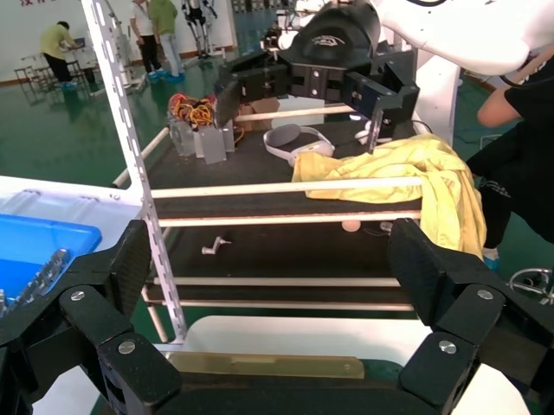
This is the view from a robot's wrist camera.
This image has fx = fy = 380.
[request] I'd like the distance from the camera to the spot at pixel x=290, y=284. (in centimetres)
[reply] 137.7 cm
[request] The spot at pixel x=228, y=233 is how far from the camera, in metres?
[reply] 1.710 m
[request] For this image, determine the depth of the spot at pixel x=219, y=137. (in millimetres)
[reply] 1528 mm
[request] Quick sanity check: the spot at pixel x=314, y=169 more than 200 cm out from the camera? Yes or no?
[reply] No
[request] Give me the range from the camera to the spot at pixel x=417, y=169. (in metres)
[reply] 1.120 m
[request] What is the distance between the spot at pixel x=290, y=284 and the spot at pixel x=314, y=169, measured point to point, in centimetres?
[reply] 42.8 cm
